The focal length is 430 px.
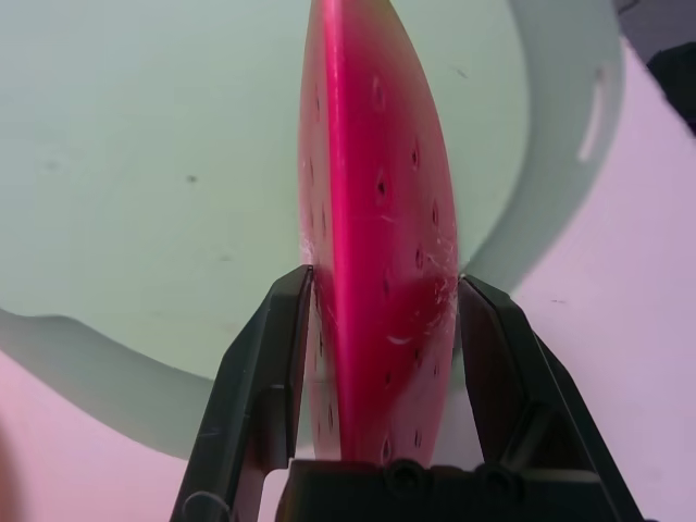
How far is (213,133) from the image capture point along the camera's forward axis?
0.135 m

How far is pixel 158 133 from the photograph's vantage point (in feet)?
0.438

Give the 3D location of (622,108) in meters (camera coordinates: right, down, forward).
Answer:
(0.085, -0.048, 0.131)

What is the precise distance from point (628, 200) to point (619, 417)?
78 millimetres

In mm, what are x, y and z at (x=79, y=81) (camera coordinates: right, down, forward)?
(-81, -55, 129)

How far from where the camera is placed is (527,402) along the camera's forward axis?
79 mm

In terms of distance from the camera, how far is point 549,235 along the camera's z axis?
0.464 feet

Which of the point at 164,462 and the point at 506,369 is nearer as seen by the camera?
the point at 506,369

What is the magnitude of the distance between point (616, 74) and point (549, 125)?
2.4 cm

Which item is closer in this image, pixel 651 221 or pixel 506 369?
pixel 506 369

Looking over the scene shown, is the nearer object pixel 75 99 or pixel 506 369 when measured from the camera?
pixel 506 369

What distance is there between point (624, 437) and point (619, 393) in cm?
1.8

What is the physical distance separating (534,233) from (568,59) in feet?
0.176

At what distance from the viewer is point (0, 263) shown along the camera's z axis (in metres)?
0.144

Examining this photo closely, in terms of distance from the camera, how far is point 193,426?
16.4 centimetres

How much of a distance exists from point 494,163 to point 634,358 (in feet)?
0.278

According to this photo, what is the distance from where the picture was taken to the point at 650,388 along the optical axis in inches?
5.96

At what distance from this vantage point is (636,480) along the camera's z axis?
159 millimetres

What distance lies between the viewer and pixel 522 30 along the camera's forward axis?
12.7cm

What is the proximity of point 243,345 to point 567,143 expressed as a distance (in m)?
0.115

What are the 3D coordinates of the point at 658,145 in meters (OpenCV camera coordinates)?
(0.097, -0.037, 0.134)
